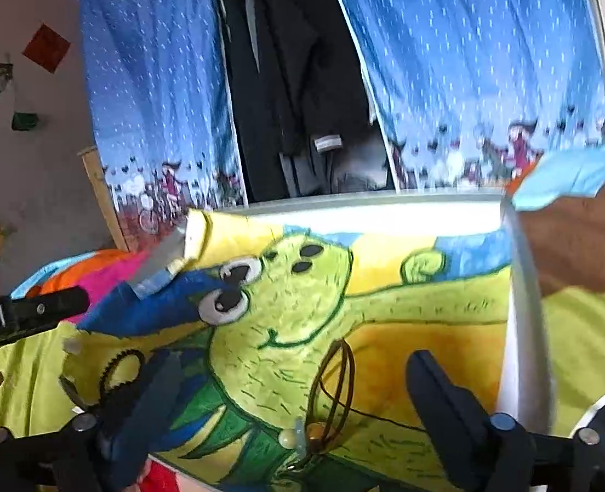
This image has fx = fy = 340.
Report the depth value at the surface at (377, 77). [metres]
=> 0.722m
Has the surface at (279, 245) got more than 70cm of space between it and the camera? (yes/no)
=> No
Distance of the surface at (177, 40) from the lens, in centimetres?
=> 80.4cm
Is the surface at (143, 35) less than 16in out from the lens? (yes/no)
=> No
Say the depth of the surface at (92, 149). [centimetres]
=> 134.2cm
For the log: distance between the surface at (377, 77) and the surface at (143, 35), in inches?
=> 28.9in
